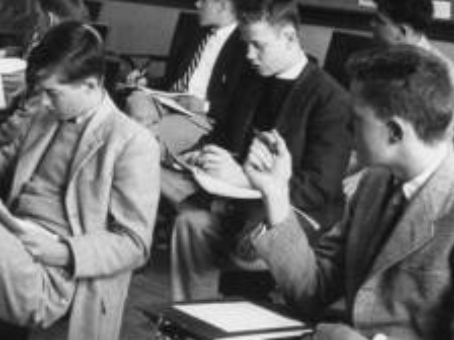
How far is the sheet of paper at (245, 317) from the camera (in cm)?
211.3
